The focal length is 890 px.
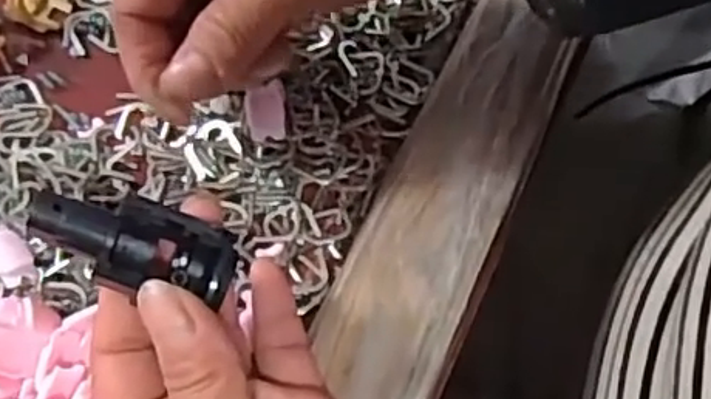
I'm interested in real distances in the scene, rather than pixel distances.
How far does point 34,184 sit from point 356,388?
0.139 meters

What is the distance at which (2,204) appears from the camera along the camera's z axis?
311mm

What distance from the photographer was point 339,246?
0.314m

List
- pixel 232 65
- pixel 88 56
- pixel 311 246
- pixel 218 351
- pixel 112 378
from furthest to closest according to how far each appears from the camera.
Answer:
pixel 88 56 > pixel 311 246 > pixel 232 65 > pixel 112 378 > pixel 218 351

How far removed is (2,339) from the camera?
0.268 meters

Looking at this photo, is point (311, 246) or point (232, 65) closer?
point (232, 65)

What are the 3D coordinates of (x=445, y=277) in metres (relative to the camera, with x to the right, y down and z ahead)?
(0.030, 0.026, 0.298)

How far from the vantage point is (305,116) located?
1.097 ft

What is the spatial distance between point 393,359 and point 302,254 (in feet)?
0.171

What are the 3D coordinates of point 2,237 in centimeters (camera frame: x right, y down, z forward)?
(-12.1, 1.3, 29.7)

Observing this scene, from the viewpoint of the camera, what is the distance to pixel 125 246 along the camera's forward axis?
23.4 cm

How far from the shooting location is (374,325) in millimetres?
291

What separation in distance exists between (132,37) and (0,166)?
89 mm

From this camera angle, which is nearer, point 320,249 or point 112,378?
point 112,378

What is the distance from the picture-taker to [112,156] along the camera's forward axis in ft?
1.067

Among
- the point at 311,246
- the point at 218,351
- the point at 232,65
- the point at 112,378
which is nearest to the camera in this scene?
the point at 218,351

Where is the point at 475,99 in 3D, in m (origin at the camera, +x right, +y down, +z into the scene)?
(0.043, -0.036, 0.328)

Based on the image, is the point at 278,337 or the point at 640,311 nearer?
the point at 278,337

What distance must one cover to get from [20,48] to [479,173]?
185 millimetres

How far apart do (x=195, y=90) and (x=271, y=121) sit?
0.060 meters

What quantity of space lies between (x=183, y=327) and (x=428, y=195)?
0.121 meters

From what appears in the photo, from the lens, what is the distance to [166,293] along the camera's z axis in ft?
0.708

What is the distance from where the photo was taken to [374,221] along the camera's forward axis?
305 millimetres
